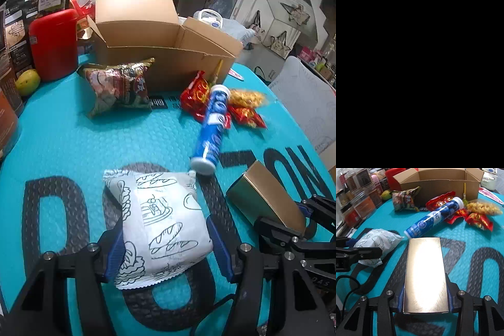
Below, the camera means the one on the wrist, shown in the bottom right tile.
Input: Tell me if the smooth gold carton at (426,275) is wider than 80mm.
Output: No
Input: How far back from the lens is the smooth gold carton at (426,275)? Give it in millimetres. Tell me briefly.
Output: Roughly 94mm.
